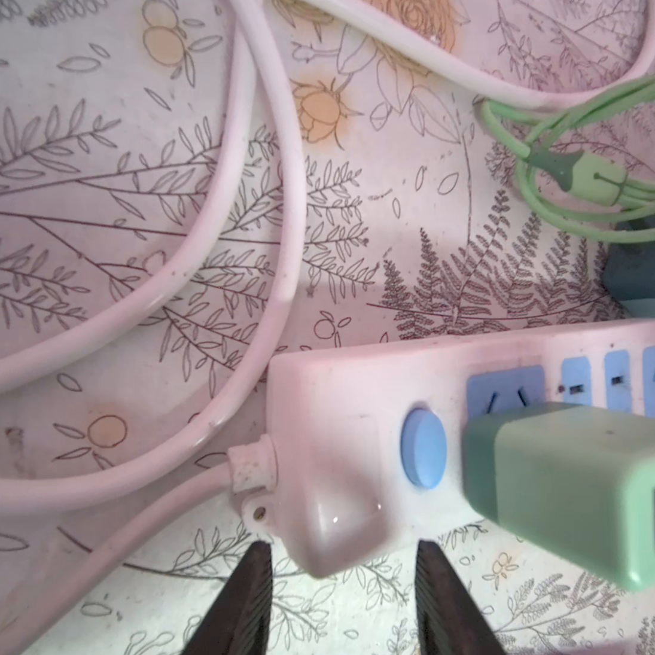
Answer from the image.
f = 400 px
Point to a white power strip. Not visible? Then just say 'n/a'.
<349, 454>
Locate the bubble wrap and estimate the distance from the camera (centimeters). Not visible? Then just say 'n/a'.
n/a
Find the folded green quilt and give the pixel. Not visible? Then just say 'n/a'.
n/a
